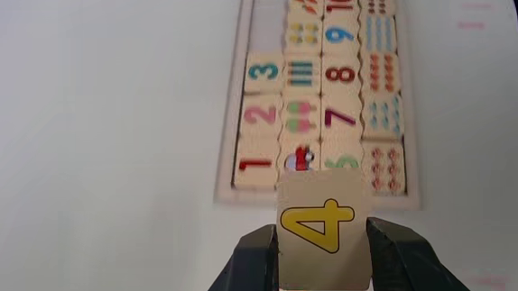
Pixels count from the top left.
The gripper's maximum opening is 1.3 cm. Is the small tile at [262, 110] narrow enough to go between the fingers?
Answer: No.
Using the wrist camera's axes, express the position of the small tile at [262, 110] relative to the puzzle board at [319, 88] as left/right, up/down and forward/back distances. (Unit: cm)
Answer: Left 4.0 cm; down 1.7 cm; back 0.5 cm.
